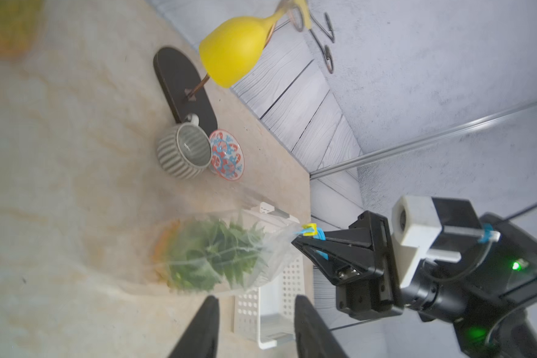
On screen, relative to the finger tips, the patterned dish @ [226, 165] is higher.
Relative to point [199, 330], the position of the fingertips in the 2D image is higher.
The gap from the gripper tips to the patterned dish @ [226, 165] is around 43.8 cm.
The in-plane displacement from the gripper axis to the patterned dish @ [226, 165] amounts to 6.0 cm to the left and 10.2 cm down.
